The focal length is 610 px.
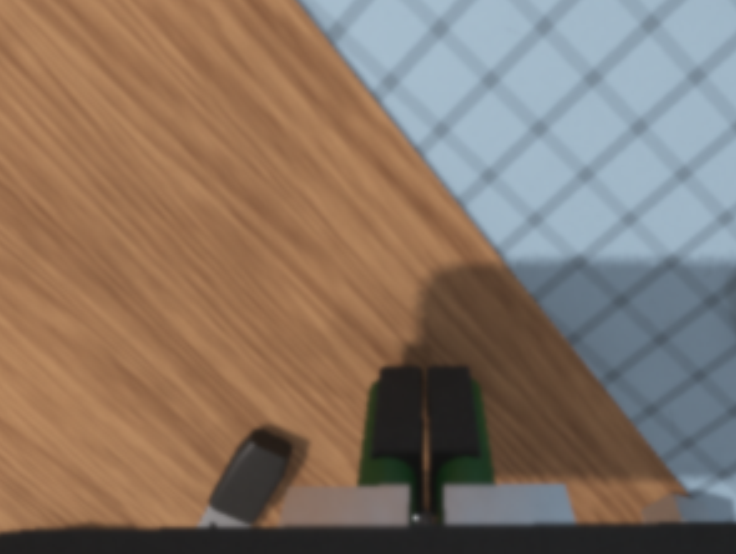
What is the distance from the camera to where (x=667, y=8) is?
0.351 feet

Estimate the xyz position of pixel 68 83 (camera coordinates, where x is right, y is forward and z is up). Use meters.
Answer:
(-0.062, 0.128, 0.041)

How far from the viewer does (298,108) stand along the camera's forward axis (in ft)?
0.408

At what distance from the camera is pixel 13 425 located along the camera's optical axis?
0.174 m

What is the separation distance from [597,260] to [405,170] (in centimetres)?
4.8

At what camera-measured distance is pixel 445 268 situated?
13.7cm

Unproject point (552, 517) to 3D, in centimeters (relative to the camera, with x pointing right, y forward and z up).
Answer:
(3.1, 10.2, -3.9)

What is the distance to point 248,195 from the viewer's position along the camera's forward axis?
0.135 meters

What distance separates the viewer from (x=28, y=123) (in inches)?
5.25

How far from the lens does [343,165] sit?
0.129 metres

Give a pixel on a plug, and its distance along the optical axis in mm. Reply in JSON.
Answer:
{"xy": [248, 480], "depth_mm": 163}

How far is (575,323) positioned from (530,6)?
0.072 metres

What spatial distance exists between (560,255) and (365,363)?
0.053 metres

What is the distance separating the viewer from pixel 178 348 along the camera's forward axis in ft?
0.512
